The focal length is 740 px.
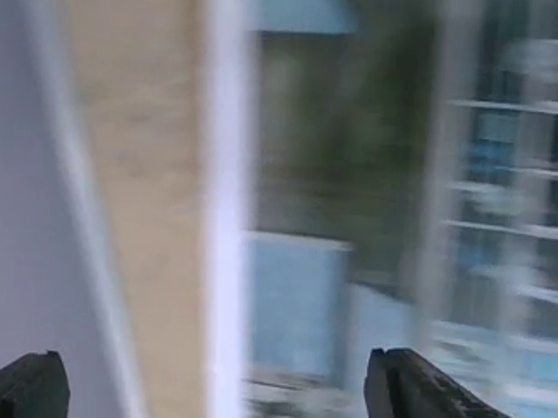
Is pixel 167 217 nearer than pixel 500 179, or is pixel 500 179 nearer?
pixel 500 179

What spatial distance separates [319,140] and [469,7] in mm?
59

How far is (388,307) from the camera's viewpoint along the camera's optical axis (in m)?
0.241

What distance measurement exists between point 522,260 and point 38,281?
0.590 feet

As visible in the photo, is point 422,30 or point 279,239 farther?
point 279,239

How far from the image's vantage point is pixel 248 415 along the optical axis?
0.270m

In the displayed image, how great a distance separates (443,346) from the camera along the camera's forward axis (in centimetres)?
23.8

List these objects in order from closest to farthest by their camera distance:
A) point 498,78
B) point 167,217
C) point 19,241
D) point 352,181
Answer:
point 498,78 < point 352,181 < point 167,217 < point 19,241

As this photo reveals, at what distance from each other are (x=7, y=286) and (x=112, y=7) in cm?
11.0

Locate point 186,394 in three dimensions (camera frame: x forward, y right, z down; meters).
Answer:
(0.280, -0.035, 0.071)

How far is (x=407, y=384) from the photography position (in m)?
0.126

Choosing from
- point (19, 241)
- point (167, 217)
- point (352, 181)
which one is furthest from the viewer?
point (19, 241)

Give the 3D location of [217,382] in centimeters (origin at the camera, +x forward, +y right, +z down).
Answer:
(26.9, -2.3, 6.4)

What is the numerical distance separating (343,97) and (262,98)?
1.06 inches

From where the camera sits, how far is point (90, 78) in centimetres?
25.9

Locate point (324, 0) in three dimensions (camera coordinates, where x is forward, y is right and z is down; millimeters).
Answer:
(224, 13, -62)

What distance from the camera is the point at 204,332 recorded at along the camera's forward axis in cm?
26.9

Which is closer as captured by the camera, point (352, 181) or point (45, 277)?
point (352, 181)

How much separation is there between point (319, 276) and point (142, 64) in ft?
0.305

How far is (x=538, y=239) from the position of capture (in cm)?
22.1

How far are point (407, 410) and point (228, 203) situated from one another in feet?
0.446

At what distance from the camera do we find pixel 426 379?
119 mm

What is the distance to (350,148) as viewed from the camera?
0.233 meters
